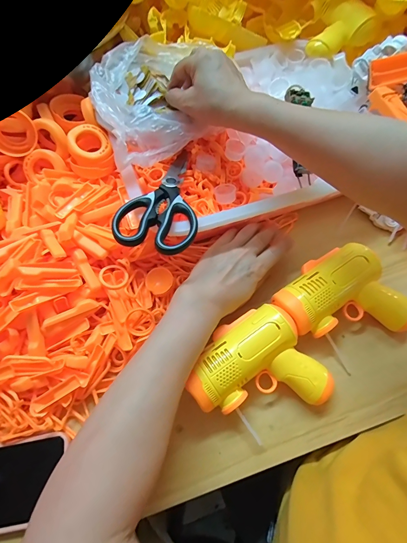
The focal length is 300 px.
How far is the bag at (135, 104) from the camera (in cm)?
37.8
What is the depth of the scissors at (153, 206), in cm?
36.1
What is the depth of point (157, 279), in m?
0.380
